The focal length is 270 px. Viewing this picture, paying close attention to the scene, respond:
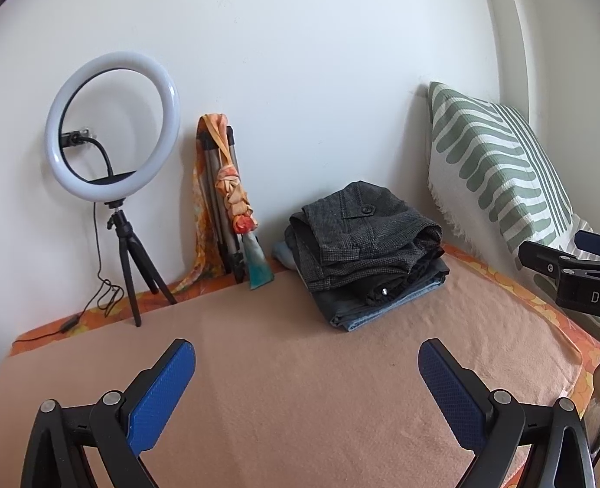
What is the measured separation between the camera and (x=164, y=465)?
190 millimetres

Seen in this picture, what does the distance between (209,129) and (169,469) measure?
0.481 metres

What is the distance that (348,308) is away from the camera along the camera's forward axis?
353 mm

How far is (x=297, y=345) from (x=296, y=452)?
16.2cm

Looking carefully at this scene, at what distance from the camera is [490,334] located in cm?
31.9

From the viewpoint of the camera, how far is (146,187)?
1.479 ft

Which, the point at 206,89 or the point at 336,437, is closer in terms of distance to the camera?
the point at 336,437

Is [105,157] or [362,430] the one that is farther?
[105,157]

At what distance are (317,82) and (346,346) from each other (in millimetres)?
513

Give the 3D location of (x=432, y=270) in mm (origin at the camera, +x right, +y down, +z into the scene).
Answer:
(215, 40, 392)

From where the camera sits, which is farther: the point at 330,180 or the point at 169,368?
the point at 330,180

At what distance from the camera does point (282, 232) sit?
0.606 meters

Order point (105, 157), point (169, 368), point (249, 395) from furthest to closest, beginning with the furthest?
point (105, 157)
point (249, 395)
point (169, 368)

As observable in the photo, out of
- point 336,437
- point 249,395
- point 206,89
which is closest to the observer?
point 336,437

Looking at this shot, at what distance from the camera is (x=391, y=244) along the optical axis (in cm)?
37.5

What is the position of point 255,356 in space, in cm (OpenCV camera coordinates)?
(-6.2, 15.5, 34.4)

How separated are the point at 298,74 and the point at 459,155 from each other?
0.421 metres

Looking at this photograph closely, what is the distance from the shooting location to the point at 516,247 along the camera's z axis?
0.447 meters

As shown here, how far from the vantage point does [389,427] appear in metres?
0.229

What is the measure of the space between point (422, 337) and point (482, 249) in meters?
0.338

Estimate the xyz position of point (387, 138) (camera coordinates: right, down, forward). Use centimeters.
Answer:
(21.8, -27.1, 61.3)

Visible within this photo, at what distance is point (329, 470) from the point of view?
0.192 m

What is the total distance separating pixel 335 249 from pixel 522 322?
1.157 feet
